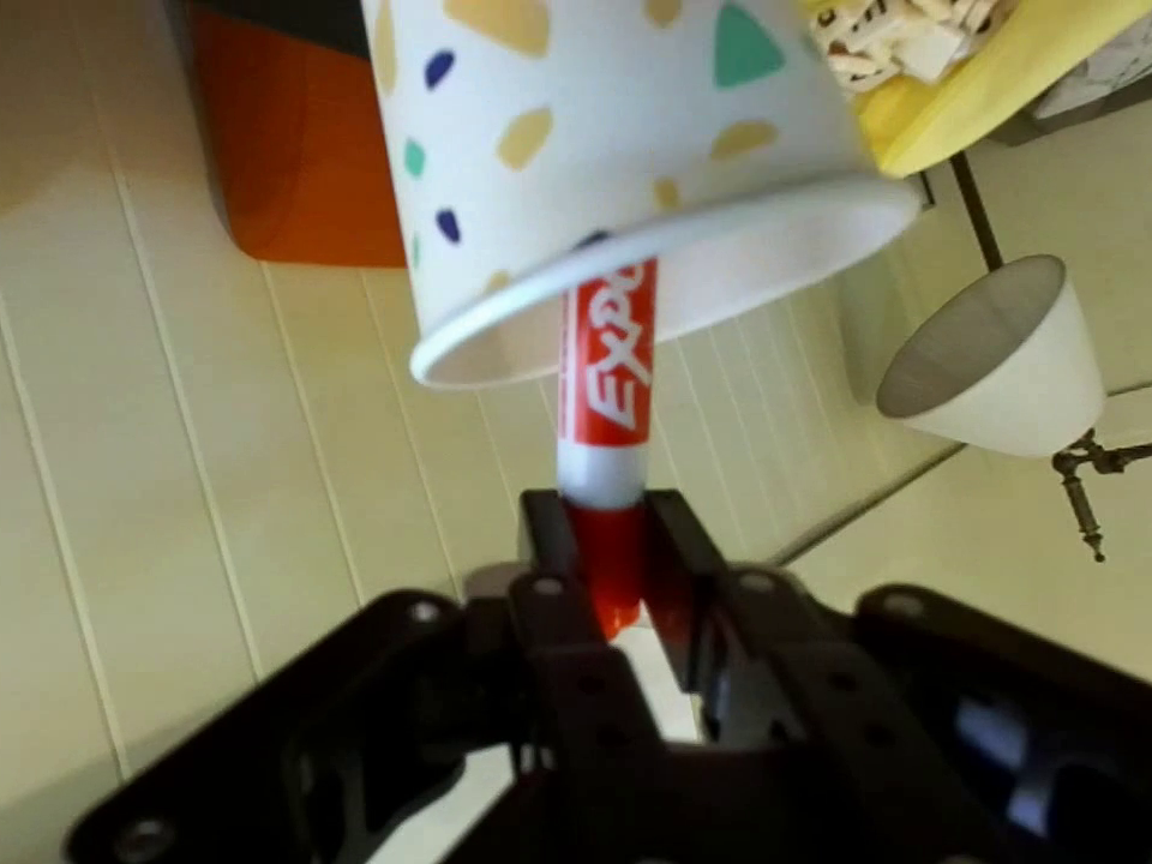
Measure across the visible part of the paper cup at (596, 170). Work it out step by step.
True span ≈ 7.4 cm
Endpoints: (395, 197), (860, 136)
Apparent span = √((860 - 395)² + (197 - 136)²) = 469 px
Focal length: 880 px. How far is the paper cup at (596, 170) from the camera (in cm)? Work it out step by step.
Depth = focal length × true span / apparent span = 880 × 7.4 / 469 = 13.9 cm
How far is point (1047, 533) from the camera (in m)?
1.654
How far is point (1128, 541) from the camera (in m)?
1.582
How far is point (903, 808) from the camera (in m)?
0.076
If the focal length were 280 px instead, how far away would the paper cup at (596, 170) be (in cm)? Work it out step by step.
Depth = focal length × true span / apparent span = 280 × 7.4 / 469 = 4.4 cm
